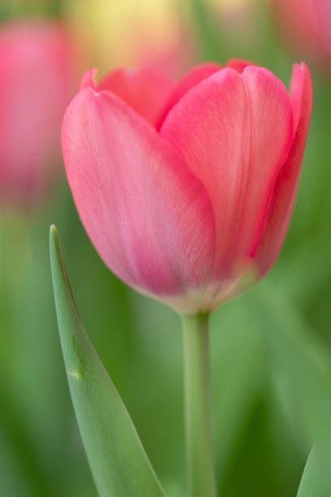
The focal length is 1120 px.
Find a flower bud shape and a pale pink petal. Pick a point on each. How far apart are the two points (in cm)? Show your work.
Flower bud shape: pixel (189, 175), depth: about 24.9 cm
Pale pink petal: pixel (234, 151), depth: about 25.0 cm
Difference in the image plane: about 1.1 cm
Depth difference = 25.0 - 24.9 = 0.1 cm
Distance = sqrt(difference in the image plane^2 + depth difference^2) = sqrt(1.1^2 + 0.1^2) = 1.1 cm
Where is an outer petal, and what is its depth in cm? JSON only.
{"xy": [137, 197], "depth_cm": 25.1}
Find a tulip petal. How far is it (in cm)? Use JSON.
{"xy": [286, 172], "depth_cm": 25.3}
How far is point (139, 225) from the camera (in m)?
0.255
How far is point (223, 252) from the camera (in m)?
0.260
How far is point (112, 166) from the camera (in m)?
0.248
